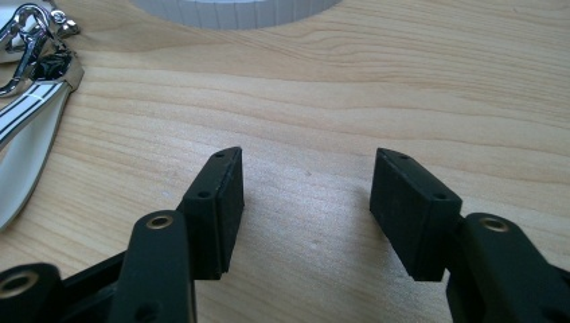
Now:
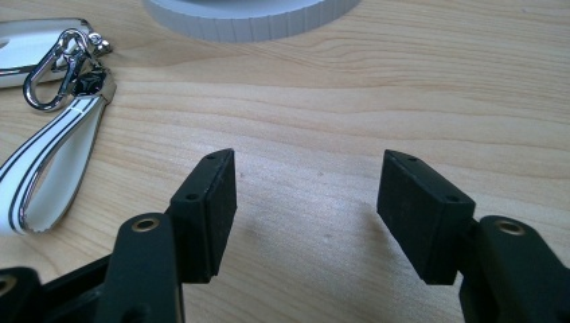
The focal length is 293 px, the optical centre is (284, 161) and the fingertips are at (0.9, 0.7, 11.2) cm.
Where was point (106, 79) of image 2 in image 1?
[72, 63]
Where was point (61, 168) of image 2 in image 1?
[15, 162]
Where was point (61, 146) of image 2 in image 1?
[13, 136]
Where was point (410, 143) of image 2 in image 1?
[403, 142]
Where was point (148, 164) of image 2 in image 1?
[118, 160]
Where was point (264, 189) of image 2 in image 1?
[247, 189]
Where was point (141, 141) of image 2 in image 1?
[111, 134]
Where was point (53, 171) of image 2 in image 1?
[3, 166]
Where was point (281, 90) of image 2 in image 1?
[267, 83]
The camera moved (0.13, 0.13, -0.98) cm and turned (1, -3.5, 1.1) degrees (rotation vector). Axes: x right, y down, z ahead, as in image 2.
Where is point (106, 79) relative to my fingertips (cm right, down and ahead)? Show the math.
Match in image 1: (72, 63)
Lens distortion: small
Corrected for the turn = (72, 63) rotated by (-1, 3.5, -1.1) degrees = (98, 76)
Disparity in x = 98 - 106 = -8 px, too small to triangulate
Depth by eye ≈ 15.1 cm
Right of the camera = (x - centre x) · depth / focal length = (106 - 284) · 15.1 / 293 = -9.2 cm
Down from the camera = (y - centre y) · depth / focal length = (79 - 161) · 15.1 / 293 = -4.2 cm
From the fingertips = (right, down, depth) - fingertips = (-9.2, -4.2, 15.1) - (0.9, 0.7, 11.2) = (-10.1, -4.9, 3.9) cm
Between the fingers? no
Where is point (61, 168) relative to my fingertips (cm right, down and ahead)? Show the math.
Match in image 1: (15, 162)
Lens distortion: small
Corrected for the turn = (15, 162) rotated by (-1, 3.5, -1.1) degrees = (46, 172)
Disparity in x = 46 - 61 = -15 px
Pixels from centre = 46 - 284 = -238 px
Depth = (focal length · move right - pixels from centre · move ahead) / disparity = (293 · 0.13 - (-238) · (-0.98)) / (-15) = (38.09 - 233.24) / (-15) = -195.15 / (-15) = 13.0 cm
Right of the camera = (x - centre x) · depth / focal length = (61 - 284) · 13.0 / 293 = -9.9 cm
Down from the camera = (y - centre y) · depth / focal length = (168 - 161) · 13.0 / 293 = 0.3 cm
From the fingertips = (right, down, depth) - fingertips = (-9.9, 0.3, 13.0) - (0.9, 0.7, 11.2) = (-10.8, -0.4, 1.8) cm
Between the fingers? no
